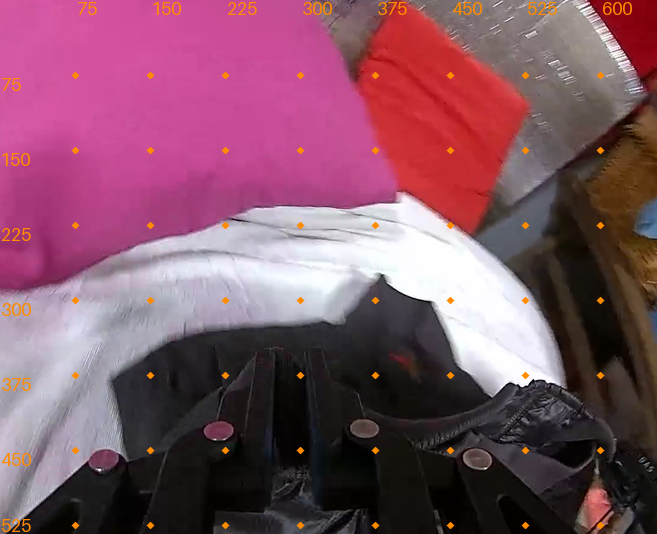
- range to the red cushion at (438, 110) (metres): 0.657
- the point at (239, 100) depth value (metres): 0.255
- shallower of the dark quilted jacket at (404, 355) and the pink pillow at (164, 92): pink pillow
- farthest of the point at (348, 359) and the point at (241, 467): point at (348, 359)
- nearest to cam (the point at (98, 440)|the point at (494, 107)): point at (98, 440)
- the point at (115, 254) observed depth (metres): 0.251
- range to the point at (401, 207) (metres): 0.563
